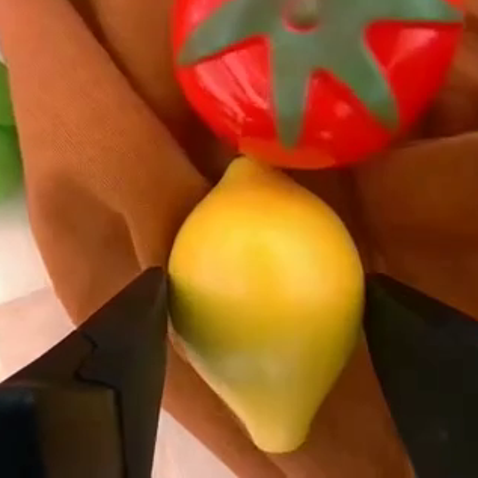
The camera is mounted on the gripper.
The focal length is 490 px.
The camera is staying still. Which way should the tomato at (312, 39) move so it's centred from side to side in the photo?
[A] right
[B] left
[B]

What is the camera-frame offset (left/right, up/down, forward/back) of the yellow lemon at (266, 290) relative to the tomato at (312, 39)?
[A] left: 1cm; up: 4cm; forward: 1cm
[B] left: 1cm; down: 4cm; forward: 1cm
[B]

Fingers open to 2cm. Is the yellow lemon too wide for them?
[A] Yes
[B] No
[A]

